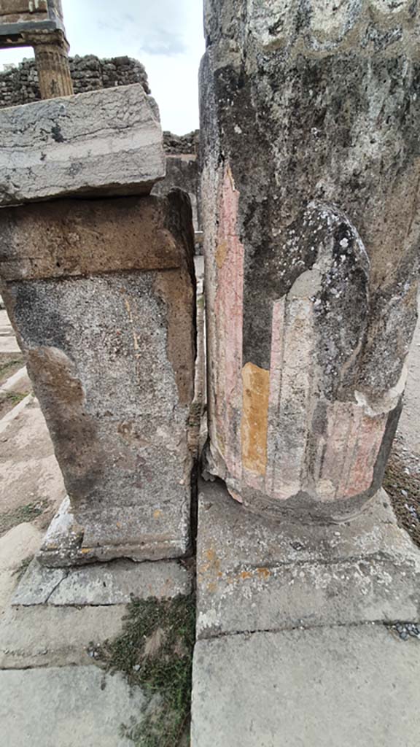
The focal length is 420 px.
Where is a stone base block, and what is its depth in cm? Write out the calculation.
Position in the image: (114, 535)
Endpoints: (42, 542), (187, 529)
Apparent size = sqrt((187 - 42)^2 + (542 - 529)^2) = 146 px
Physical size ≈ 50.0 cm
Distance = focal length * physical size / apparent size = 420 * 50.0 / 146 = 143.8 cm
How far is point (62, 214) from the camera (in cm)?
103.9
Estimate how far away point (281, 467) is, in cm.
125.3
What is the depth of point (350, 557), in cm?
122.9
